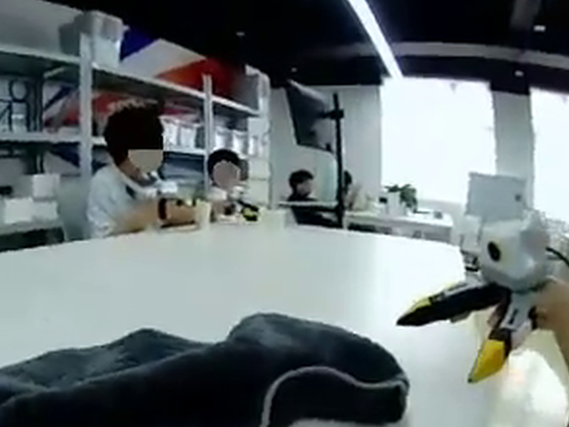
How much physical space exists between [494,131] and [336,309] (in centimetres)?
623.4

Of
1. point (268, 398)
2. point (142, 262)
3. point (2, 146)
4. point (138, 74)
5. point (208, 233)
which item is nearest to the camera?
point (268, 398)

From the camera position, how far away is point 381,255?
4.480 ft

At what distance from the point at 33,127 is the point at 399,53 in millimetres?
5097

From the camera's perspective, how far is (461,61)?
19.235ft

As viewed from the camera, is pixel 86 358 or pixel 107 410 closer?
pixel 107 410

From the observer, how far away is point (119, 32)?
2.84 meters

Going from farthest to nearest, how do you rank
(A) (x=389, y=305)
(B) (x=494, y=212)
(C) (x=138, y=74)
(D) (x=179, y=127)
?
(B) (x=494, y=212)
(D) (x=179, y=127)
(C) (x=138, y=74)
(A) (x=389, y=305)

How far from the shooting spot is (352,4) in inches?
140.22

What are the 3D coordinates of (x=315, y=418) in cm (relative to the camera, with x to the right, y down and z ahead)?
(3.9, 18.7, 35.3)

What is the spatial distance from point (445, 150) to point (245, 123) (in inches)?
124.22

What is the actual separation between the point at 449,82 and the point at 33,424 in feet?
22.59

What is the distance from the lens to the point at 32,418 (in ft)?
0.80

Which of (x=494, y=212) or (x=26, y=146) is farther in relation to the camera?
(x=494, y=212)

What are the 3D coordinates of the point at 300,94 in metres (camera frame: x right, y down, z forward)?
(0.115, -0.670, 2.273)

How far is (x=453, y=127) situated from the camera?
6.04 metres

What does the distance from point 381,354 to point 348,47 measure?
5993mm

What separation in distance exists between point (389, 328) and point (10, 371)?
0.54m

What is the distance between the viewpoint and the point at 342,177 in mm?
2401

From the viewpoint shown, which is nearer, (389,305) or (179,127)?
(389,305)

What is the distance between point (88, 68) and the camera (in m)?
2.52

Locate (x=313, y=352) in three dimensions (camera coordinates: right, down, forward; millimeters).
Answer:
(31, 125, 365)

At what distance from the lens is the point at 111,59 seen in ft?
9.20
